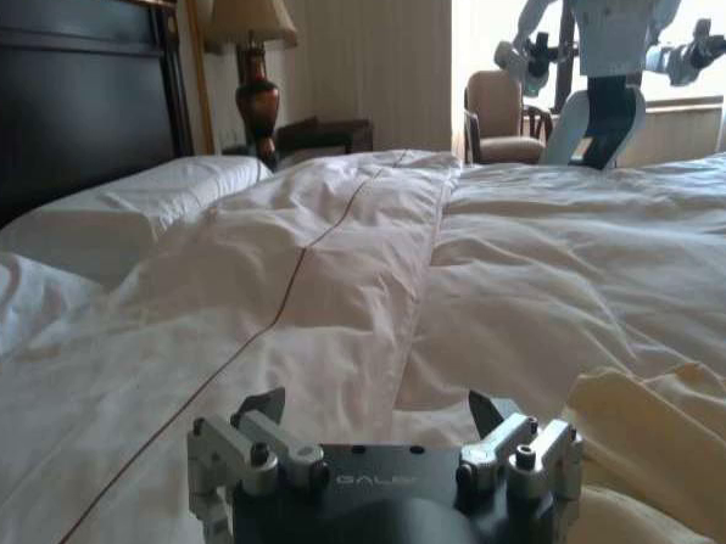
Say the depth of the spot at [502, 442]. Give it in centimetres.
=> 13.6 centimetres.
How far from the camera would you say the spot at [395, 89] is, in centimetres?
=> 314.7 centimetres.
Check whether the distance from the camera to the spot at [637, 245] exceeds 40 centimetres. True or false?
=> True.
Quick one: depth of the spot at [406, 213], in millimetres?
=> 800 millimetres.
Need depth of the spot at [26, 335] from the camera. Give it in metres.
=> 0.580 metres.
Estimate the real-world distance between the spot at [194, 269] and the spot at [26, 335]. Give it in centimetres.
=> 25.7 centimetres.
